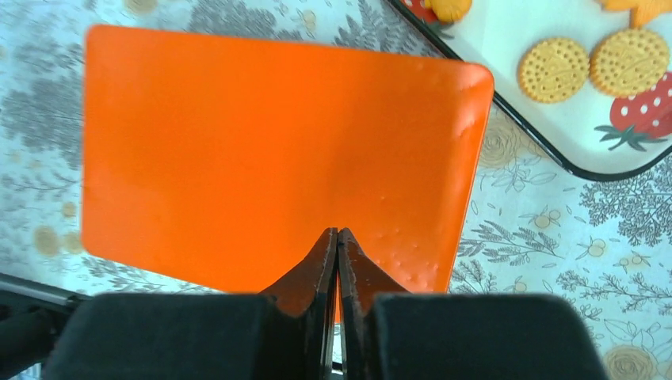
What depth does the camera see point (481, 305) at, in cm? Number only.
3.3

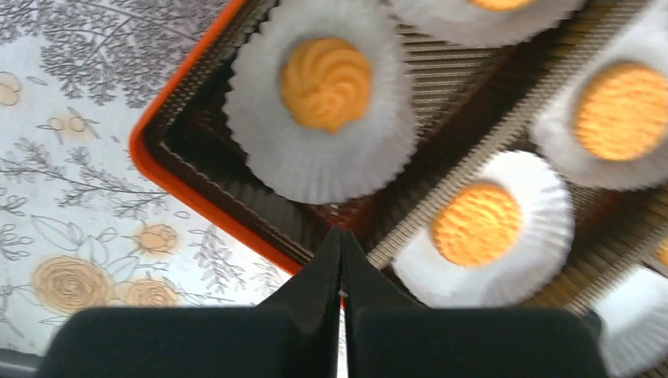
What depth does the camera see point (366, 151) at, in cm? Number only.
18.2

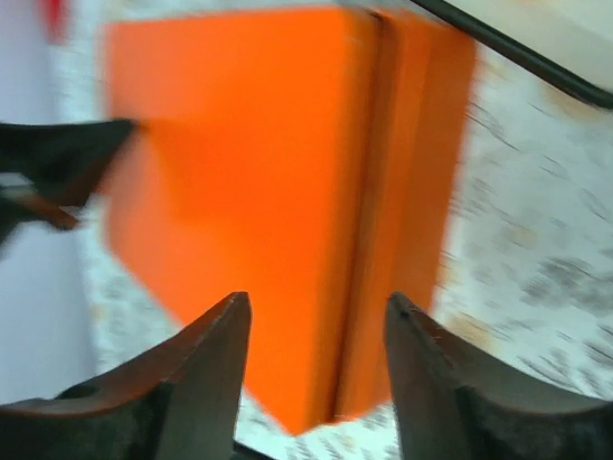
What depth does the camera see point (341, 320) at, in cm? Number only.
21.4

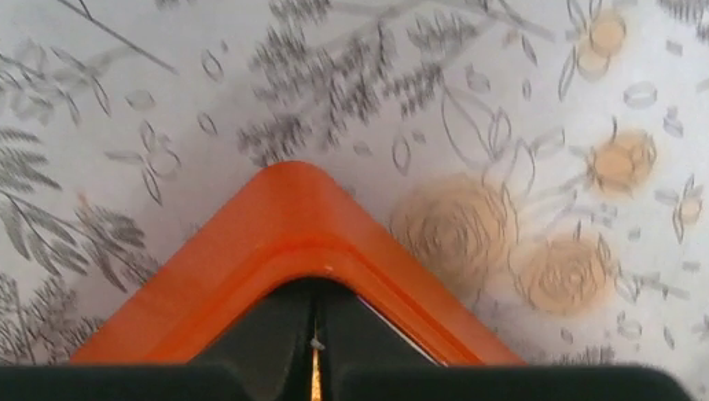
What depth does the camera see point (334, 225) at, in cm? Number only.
13.2

